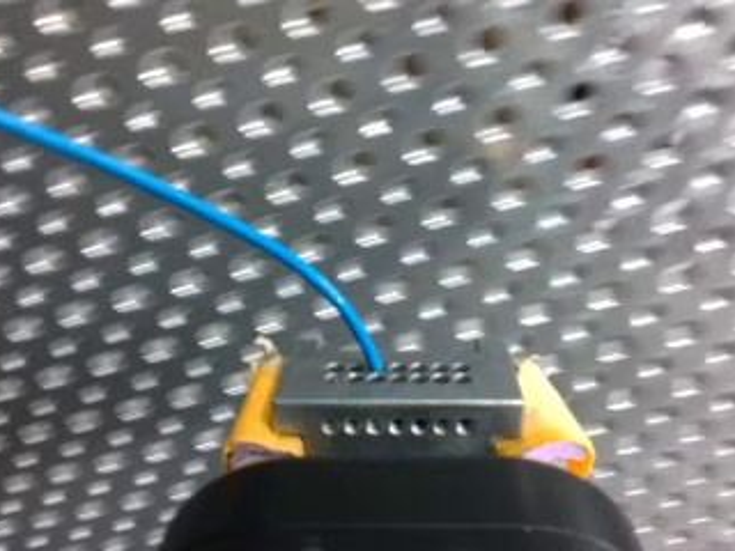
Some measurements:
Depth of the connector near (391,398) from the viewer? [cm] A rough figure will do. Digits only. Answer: 11
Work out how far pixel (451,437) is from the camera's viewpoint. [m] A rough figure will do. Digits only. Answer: 0.11
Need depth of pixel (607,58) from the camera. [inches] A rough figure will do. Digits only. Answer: 7
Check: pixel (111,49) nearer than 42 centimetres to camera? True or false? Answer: true
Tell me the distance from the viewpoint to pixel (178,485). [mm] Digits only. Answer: 257
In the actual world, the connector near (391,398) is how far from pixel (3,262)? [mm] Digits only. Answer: 156
